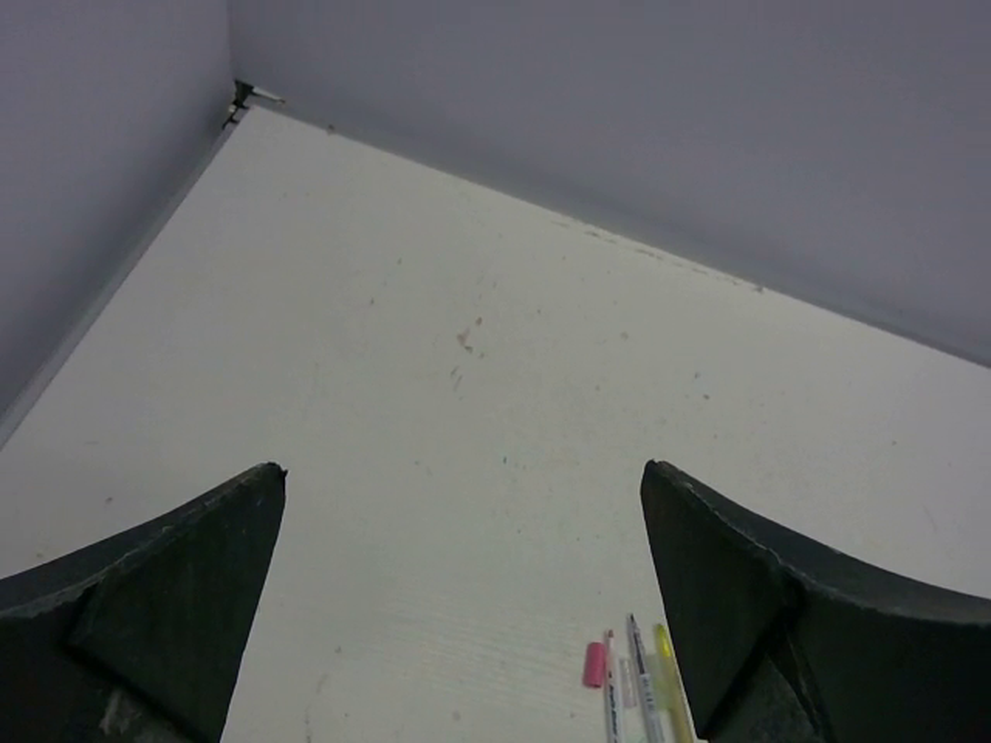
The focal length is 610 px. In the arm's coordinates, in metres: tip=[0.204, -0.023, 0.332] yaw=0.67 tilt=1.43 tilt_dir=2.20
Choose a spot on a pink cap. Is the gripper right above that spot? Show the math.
Pink cap: pixel (593, 677)
Where the gripper would land: (365, 666)
Gap right in the picture ~ 0.168 m
Gap up in the picture ~ -0.002 m
Picture right, in the arm's axes = (cos(yaw), sin(yaw)) = (cos(0.67), sin(0.67)) = (0.784, 0.621)
Picture up, in the arm's axes = (-sin(yaw), cos(yaw)) = (-0.621, 0.784)
Move = gap right * picture right + gap up * picture up = 0.168 * (0.784, 0.621) + (-0.002) * (-0.621, 0.784) = (0.133, 0.103) m
New position = tip + move = (0.204, -0.023) + (0.133, 0.103) = (0.337, 0.080) m
Length of the move = sqrt(0.133**2 + 0.103**2) = 0.168 m
Lined up (within 0.02 m)? 0.168 >= 0.02, so no
